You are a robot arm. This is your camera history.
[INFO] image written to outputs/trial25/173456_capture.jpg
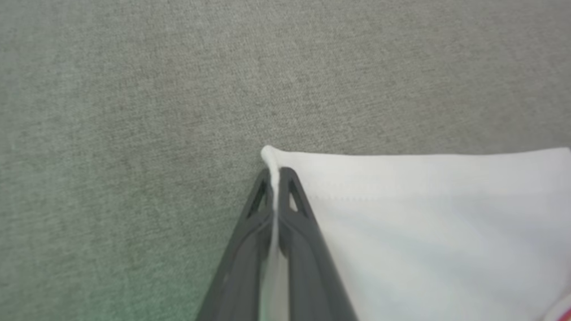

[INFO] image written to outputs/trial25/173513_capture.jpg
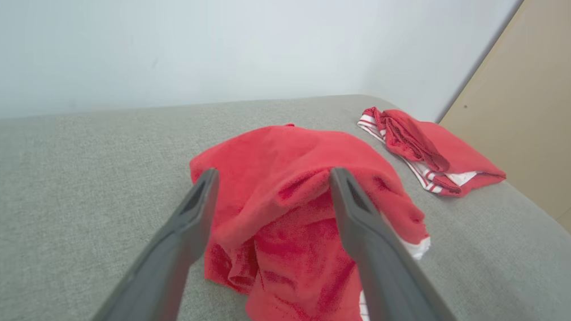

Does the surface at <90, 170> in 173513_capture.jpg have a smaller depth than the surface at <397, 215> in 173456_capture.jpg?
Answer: No.
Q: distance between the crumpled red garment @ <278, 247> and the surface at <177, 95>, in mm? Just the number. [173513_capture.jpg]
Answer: 432
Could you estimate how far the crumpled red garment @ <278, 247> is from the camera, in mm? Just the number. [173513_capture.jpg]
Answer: 148
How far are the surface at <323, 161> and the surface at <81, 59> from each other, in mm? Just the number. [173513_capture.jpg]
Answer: 423
